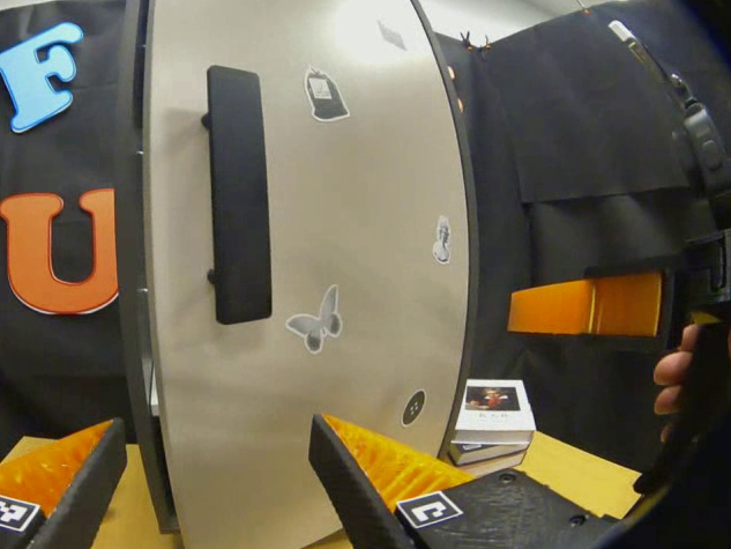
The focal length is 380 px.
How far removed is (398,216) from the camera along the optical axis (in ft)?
1.052

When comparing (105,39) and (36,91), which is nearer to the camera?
(36,91)

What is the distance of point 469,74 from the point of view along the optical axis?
1.186 metres

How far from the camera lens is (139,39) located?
21.8 centimetres

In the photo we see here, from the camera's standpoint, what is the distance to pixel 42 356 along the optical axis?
49.6cm

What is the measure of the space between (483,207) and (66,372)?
1221 millimetres

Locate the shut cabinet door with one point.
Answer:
(344, 222)

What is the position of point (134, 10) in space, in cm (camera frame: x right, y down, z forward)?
(-18.1, -28.5, 20.9)

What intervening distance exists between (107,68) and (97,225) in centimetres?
43.9

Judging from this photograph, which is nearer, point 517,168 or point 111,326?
point 111,326

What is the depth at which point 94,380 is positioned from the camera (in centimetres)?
55.4

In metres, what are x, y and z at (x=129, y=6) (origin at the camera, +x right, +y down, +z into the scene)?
(-0.186, -0.296, 0.207)

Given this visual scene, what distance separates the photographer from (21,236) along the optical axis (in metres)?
0.471

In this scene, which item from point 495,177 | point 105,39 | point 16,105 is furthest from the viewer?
point 495,177

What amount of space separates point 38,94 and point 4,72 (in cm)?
14.5

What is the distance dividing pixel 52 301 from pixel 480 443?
88.0cm

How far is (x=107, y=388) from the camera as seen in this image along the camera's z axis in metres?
0.569

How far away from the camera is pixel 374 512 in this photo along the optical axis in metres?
0.085
